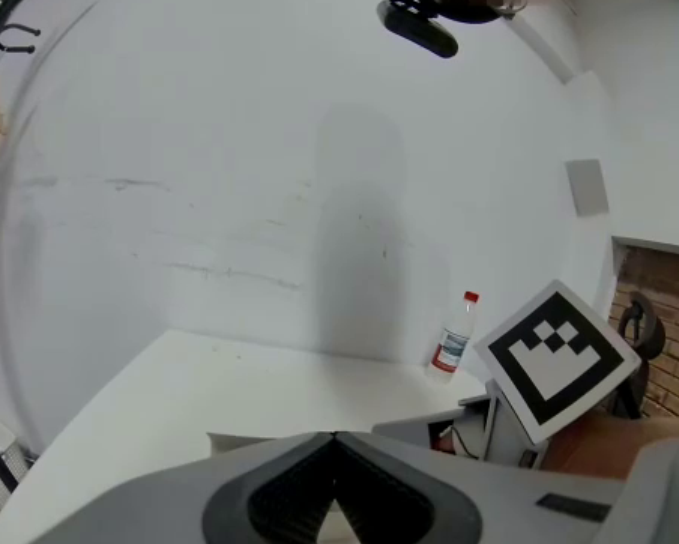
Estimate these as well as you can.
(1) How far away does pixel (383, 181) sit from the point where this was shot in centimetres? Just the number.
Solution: 51.1
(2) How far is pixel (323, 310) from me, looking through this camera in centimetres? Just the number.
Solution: 49.9
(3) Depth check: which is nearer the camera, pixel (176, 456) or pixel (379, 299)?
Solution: pixel (176, 456)
